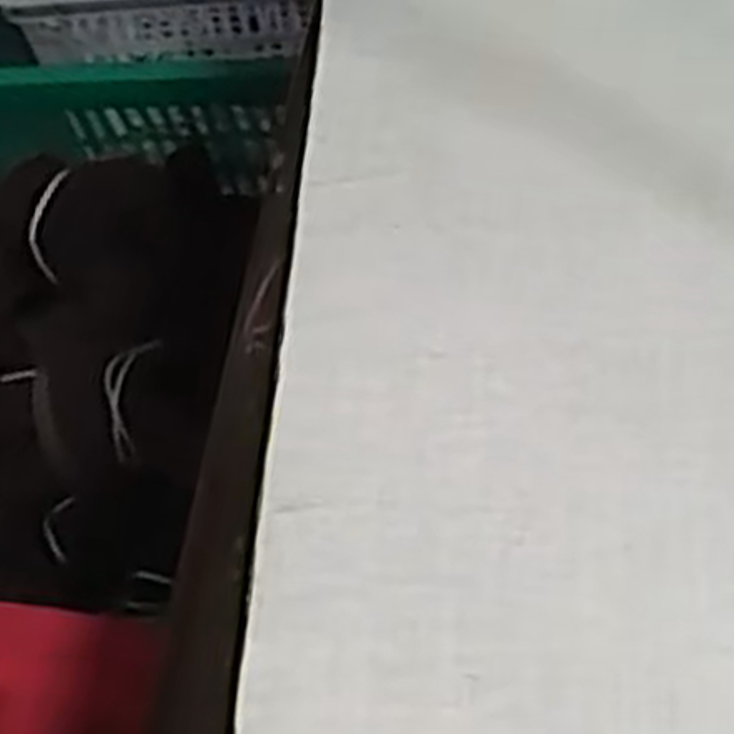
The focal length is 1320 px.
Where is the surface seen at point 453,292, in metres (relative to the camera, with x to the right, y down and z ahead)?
(0.019, -0.016, 0.285)

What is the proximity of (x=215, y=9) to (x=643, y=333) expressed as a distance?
83.5cm

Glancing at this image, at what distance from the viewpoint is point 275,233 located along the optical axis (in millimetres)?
306

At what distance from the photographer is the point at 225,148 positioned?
1026mm

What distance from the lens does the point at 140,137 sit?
101.0 cm

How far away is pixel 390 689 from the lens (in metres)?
0.245

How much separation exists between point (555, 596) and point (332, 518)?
4.5cm

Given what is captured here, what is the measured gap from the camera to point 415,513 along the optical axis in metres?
0.260

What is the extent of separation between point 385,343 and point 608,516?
6.0 cm

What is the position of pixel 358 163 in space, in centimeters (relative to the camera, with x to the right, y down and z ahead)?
(-0.2, -4.7, 30.4)

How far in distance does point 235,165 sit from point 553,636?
2.738 feet

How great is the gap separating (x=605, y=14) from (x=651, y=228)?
0.229ft

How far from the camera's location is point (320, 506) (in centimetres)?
26.3

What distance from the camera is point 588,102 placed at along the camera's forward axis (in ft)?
1.016

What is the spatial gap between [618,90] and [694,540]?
0.116 metres

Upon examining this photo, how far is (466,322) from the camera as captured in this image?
28.0cm

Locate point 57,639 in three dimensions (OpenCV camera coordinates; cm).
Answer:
(-9.7, 8.5, 45.0)

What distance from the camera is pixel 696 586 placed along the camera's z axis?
0.812 ft
